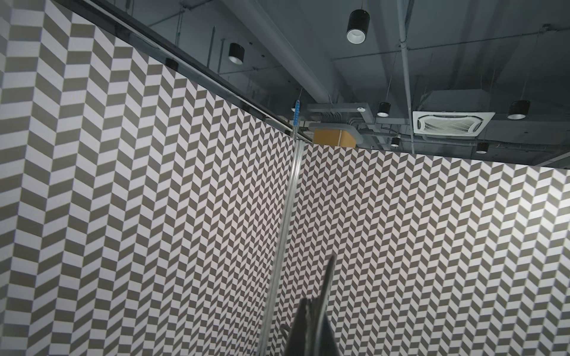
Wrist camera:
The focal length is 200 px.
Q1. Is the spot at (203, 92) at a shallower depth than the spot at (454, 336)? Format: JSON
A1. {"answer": true}

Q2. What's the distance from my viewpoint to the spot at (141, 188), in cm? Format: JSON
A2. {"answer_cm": 43.3}

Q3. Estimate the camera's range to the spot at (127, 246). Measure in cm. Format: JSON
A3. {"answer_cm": 42.7}

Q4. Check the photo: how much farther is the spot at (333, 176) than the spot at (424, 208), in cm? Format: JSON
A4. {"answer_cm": 16.0}

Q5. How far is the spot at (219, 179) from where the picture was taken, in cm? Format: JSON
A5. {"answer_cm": 58.1}

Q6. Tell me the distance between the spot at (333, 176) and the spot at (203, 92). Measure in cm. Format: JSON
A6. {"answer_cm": 51.1}

